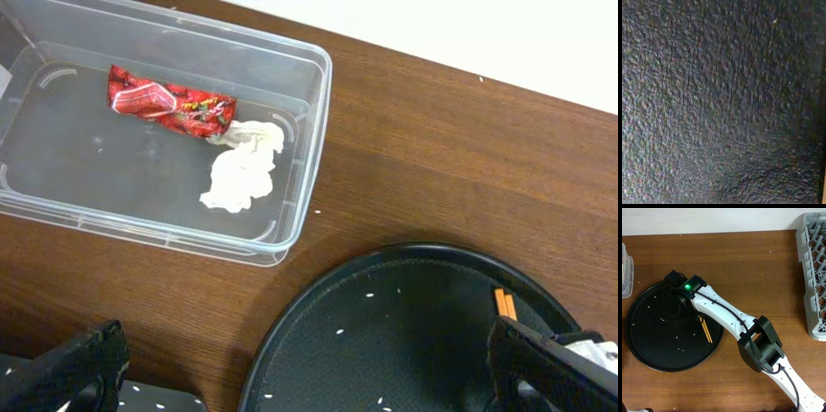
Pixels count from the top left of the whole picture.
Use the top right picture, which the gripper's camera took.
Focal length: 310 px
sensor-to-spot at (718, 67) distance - 0.093 m
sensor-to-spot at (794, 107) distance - 0.091 m
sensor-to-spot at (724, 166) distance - 0.099 m
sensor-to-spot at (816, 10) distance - 0.084 m
